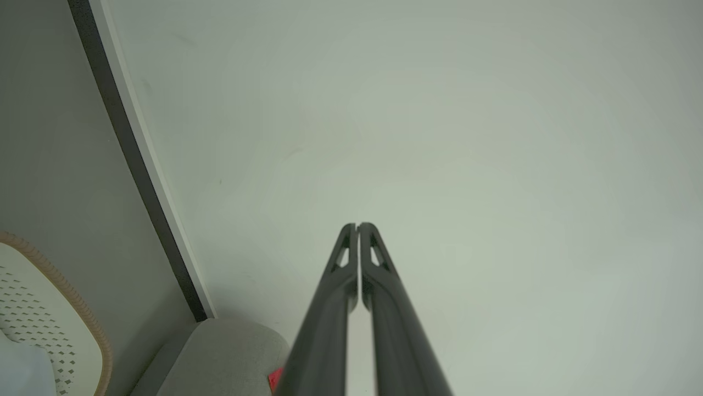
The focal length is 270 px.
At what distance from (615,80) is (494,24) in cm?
26.7

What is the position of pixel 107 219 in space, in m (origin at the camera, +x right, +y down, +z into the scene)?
(-0.504, 0.020, 0.537)

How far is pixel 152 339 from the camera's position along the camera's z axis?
66.0 cm

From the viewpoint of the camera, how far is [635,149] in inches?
21.35

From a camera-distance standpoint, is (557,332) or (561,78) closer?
(561,78)

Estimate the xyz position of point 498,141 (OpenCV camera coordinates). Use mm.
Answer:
(303, -142, 548)

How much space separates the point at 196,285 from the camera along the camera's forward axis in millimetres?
754

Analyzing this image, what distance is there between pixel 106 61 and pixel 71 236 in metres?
0.329

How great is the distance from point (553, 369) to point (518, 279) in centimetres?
52.1

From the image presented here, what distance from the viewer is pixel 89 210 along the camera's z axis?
495 mm

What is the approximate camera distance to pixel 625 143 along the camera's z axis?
0.537m

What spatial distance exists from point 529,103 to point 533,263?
1.387 ft

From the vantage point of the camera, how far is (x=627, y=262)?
687 millimetres

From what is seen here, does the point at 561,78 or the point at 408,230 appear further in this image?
the point at 408,230

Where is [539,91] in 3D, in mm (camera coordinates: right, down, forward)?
(358, -226, 498)

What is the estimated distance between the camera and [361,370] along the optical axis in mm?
957

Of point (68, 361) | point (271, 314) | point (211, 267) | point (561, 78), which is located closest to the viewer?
point (68, 361)

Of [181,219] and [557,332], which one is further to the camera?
[557,332]

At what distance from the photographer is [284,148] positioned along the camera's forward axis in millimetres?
563

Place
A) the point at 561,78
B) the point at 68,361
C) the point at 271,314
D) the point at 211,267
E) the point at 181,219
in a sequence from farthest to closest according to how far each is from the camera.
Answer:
the point at 271,314
the point at 211,267
the point at 181,219
the point at 561,78
the point at 68,361

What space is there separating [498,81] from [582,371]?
1.115 m

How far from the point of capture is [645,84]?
1.577ft

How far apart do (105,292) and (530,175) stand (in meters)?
0.937
